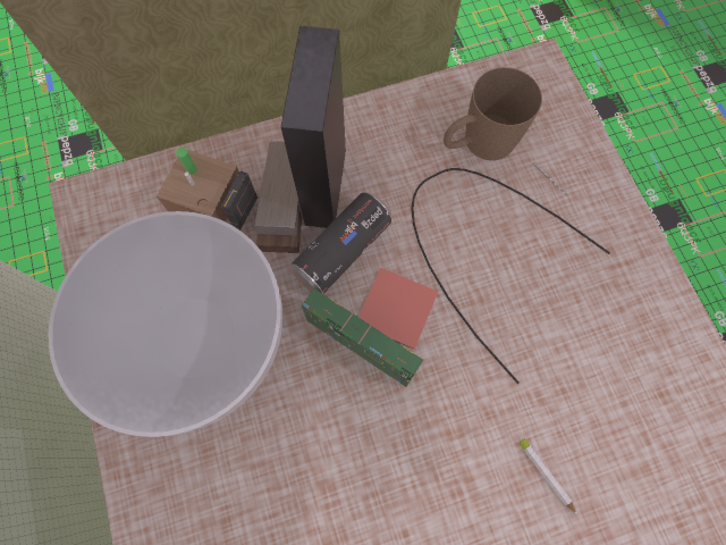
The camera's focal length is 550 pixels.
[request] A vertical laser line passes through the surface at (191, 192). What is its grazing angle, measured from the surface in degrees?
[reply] 90°
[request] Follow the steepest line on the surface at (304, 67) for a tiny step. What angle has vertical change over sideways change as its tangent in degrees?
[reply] 0°
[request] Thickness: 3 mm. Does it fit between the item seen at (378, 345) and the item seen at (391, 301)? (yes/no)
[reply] yes
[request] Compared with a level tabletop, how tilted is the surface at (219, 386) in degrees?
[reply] 39°
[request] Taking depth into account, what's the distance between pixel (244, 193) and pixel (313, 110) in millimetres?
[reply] 204 mm
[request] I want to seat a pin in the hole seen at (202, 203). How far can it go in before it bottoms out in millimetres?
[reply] 4 mm
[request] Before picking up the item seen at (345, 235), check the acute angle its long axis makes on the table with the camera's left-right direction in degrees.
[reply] 48°
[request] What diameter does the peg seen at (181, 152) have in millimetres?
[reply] 13 mm
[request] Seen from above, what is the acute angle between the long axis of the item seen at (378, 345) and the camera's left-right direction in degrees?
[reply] 34°
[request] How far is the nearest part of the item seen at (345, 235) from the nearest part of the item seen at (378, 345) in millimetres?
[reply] 7 mm
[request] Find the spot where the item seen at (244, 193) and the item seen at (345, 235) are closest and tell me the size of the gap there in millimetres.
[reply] 90 mm
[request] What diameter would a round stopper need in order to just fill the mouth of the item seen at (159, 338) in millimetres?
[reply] 227 mm
